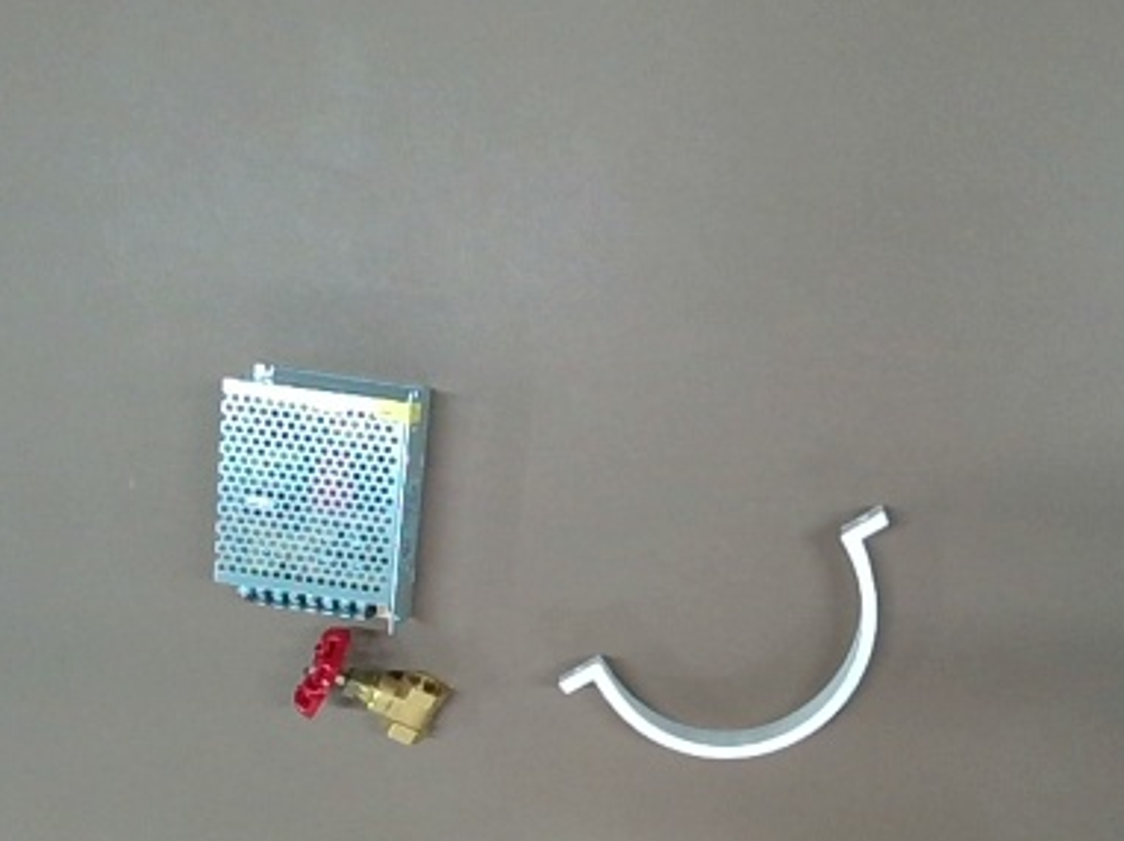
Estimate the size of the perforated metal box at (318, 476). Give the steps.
True span: about 12.4 cm
Edge pixels: (307, 609), (327, 374)
Span in the image = sqrt((327 - 307)^2 + (609 - 374)^2) = 236 px
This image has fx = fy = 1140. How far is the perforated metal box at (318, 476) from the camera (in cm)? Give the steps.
Depth = focal length * true span / span in the image = 1140 * 12.4 / 236 = 59.9 cm
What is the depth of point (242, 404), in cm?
58.6
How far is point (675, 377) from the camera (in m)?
0.608
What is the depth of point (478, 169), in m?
0.590
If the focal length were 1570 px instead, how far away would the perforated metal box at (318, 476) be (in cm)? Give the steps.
Depth = focal length * true span / span in the image = 1570 * 12.4 / 236 = 82.5 cm
